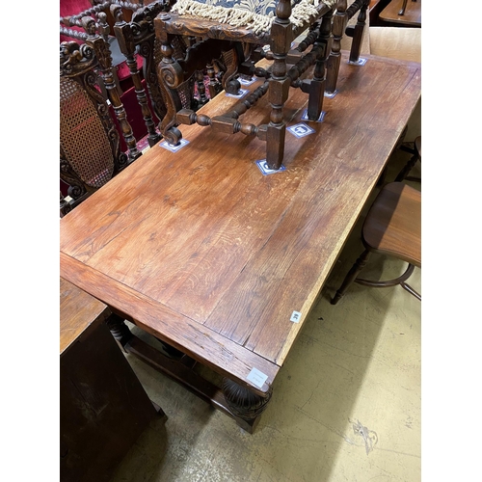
### What distance separates the carved wooden chair @ (85, 126) from the camera?
a) 1.84 metres b) 3.00 metres c) 4.90 metres
a

